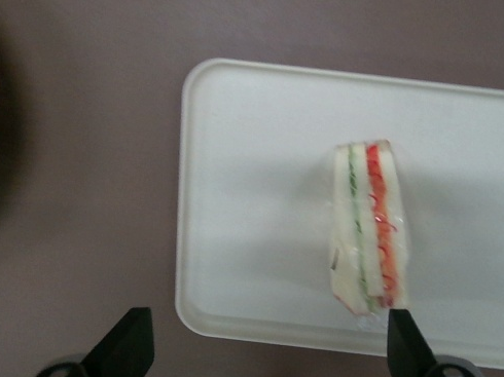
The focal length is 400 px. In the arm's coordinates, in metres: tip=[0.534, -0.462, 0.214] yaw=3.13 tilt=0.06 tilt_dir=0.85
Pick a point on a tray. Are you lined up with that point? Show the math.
Tray: pixel (249, 191)
Spot straight below the gripper: (296, 195)
Gap right in the picture: about -0.044 m
Gap up in the picture: about 0.004 m
Picture right, in the arm's axes = (cos(yaw), sin(yaw)) = (cos(3.13), sin(3.13)) = (-1.000, 0.012)
Picture up, in the arm's axes = (-sin(yaw), cos(yaw)) = (-0.012, -1.000)
Move = gap right * picture right + gap up * picture up = -0.044 * (-1.000, 0.012) + 0.004 * (-0.012, -1.000) = (0.044, -0.005) m
Target = tip + move = (0.534, -0.462) + (0.044, -0.005) = (0.578, -0.467) m
Length of the move = sqrt(0.044^2 + (-0.005)^2) = 0.044 m
Lined up (within 0.02 m)? 0.044 >= 0.02, so no
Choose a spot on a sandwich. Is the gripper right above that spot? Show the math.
Sandwich: pixel (367, 227)
Spot straight below the gripper: (296, 195)
Gap right in the picture: about 0.058 m
Gap up in the picture: about -0.012 m
Picture right, in the arm's axes = (cos(yaw), sin(yaw)) = (cos(3.13), sin(3.13)) = (-1.000, 0.012)
Picture up, in the arm's axes = (-sin(yaw), cos(yaw)) = (-0.012, -1.000)
Move = gap right * picture right + gap up * picture up = 0.058 * (-1.000, 0.012) + (-0.012) * (-0.012, -1.000) = (-0.058, 0.013) m
Target = tip + move = (0.534, -0.462) + (-0.058, 0.013) = (0.476, -0.449) m
Length of the move = sqrt((-0.058)^2 + 0.013^2) = 0.059 m
Lined up (within 0.02 m)? 0.059 >= 0.02, so no
